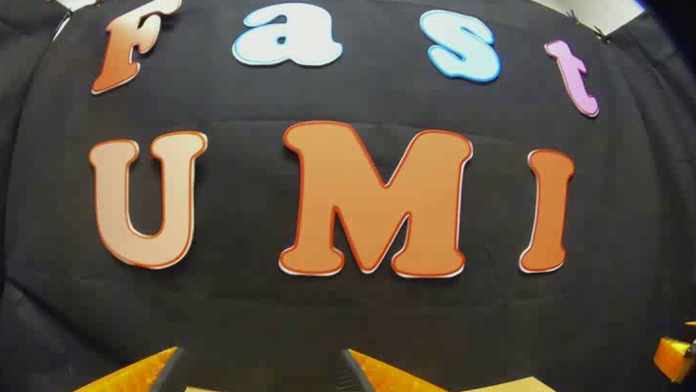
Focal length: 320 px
Based on this photo, what's the distance between the point at [112, 334] and the point at [47, 300] (inches)? Format: JSON
Answer: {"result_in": 7.8}
Now find how far the point at [154, 362] is from the point at [174, 361]. (in inches) Format: JSON
Answer: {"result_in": 0.4}
What's the range from the camera to the point at [61, 256] (inches)? Format: JSON
Answer: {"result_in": 17.0}
Please tell me the depth of the point at [52, 308] as seen from the camera. (in inches) Format: JSON
Answer: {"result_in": 16.1}
Estimate the distance that separates the point at [61, 256] and the point at [36, 293]. (in inches) Format: JSON
Answer: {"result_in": 5.8}
Work out how much farther the point at [112, 334] lies from the camera than the point at [154, 362] does. (in inches) Format: JSON
Answer: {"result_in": 13.7}
